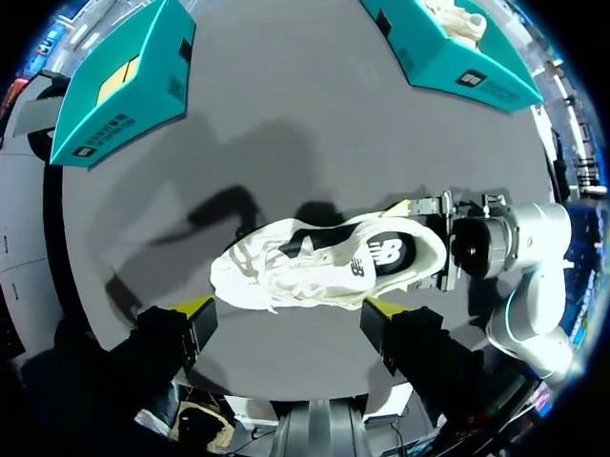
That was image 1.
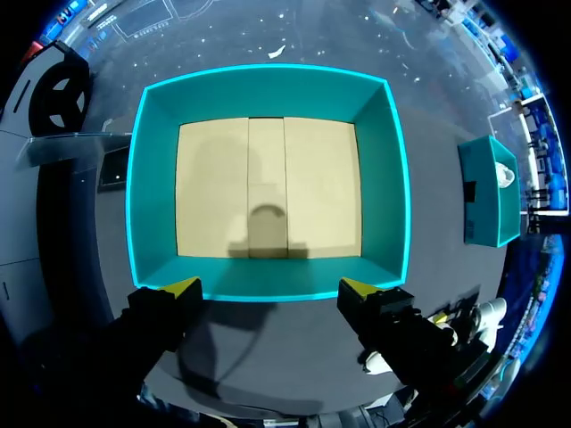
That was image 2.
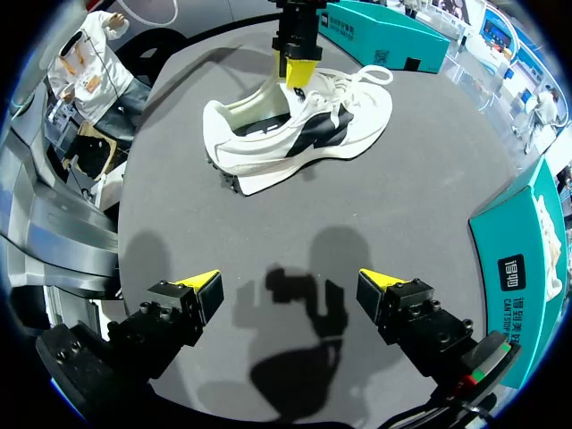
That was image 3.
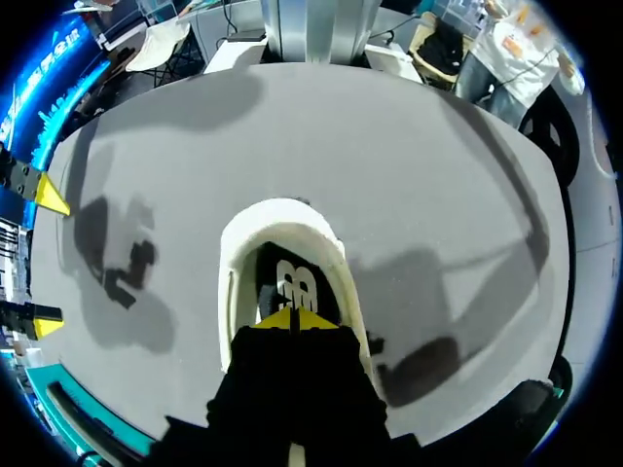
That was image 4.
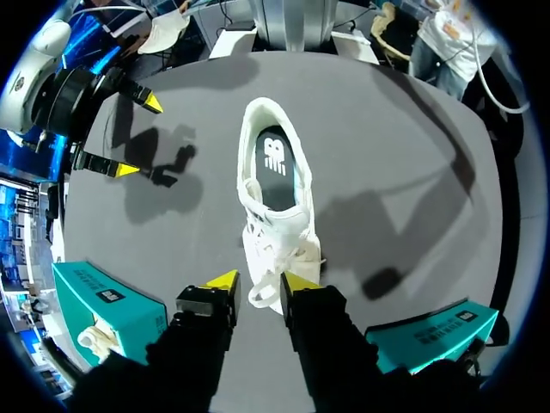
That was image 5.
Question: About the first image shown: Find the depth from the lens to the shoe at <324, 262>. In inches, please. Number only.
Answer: 7.9

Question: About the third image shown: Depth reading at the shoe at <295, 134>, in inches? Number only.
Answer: 7.5

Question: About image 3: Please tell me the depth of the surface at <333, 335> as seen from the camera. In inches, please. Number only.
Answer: 7.2

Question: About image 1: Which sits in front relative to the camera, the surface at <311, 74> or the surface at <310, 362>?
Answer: surface at <311, 74>

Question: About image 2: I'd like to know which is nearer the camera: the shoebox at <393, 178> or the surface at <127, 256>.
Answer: shoebox at <393, 178>

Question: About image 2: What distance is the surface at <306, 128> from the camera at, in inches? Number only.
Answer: 13.0

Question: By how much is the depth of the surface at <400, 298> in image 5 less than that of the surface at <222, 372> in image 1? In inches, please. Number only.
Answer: 3.4

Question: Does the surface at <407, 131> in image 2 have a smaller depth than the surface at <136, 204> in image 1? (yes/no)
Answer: no

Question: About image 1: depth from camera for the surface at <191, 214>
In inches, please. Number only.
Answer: 11.5

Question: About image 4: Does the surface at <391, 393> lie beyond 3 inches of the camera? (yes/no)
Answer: yes

